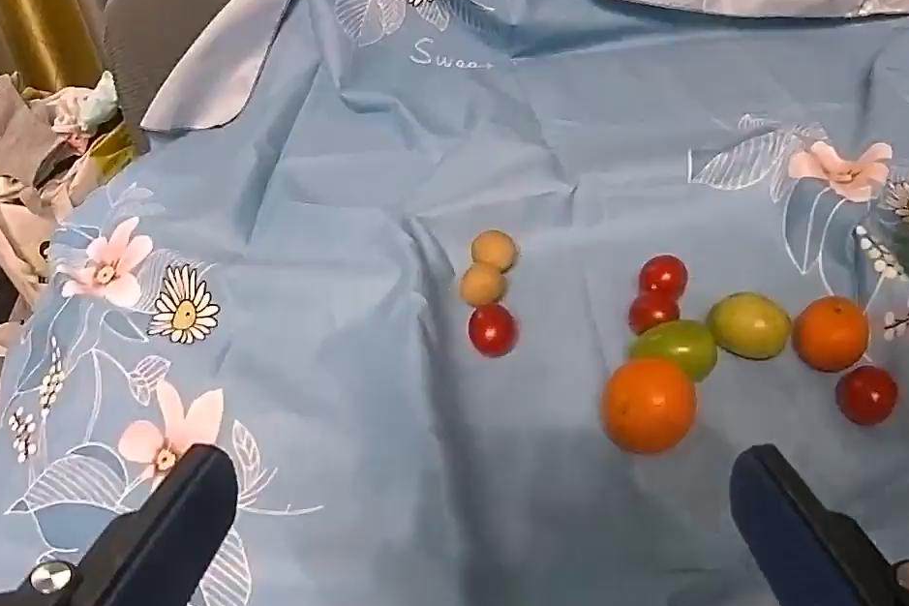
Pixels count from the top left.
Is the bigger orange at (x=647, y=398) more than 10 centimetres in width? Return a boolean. false
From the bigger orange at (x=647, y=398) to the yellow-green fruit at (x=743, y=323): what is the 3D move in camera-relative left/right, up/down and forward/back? 6.3 centimetres right, 3.0 centimetres up and 3.6 centimetres forward
